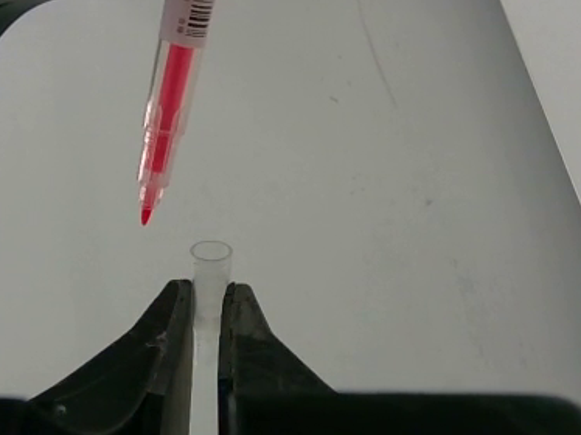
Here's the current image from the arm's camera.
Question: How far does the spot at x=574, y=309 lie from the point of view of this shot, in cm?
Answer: 68.5

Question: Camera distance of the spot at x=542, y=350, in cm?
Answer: 67.7

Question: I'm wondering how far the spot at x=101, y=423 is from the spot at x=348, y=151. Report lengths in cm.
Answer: 72.8

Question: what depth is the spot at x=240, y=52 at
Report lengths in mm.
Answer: 847

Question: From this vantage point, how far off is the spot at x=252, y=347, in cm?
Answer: 10.1

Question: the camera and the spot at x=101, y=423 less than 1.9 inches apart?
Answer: nope

